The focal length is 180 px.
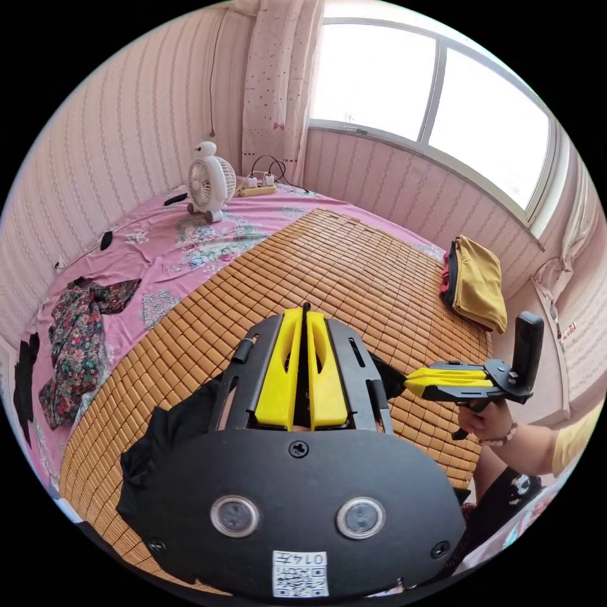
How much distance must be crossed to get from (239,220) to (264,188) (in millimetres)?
347

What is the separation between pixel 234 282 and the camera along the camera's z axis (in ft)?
1.502

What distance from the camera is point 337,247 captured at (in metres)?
0.597

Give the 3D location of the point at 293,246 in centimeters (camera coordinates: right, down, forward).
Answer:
(-4.1, -21.4, 57.4)

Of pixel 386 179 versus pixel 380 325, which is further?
pixel 386 179

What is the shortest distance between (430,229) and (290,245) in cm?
130.4

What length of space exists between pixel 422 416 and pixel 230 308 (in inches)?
20.14

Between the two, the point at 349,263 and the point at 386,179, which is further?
the point at 386,179

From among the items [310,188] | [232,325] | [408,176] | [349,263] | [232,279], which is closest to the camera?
[232,325]

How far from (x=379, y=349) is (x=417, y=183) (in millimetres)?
1362

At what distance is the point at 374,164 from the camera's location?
1.032 meters

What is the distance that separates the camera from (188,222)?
635 mm

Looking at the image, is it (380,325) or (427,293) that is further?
(427,293)

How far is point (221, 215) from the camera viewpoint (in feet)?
2.155

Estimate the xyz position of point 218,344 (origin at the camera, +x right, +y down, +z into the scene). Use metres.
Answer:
(-0.190, 0.076, 0.355)

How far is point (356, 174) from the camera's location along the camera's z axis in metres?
1.162

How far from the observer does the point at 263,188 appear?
2.695ft

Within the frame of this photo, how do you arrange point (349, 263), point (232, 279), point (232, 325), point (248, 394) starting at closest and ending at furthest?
point (248, 394) < point (232, 325) < point (232, 279) < point (349, 263)

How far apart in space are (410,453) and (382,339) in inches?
15.43

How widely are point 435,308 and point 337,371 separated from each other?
57.1 centimetres

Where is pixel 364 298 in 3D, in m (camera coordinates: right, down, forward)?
(0.161, -0.031, 0.472)

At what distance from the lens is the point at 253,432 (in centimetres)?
4.9

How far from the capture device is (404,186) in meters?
1.036
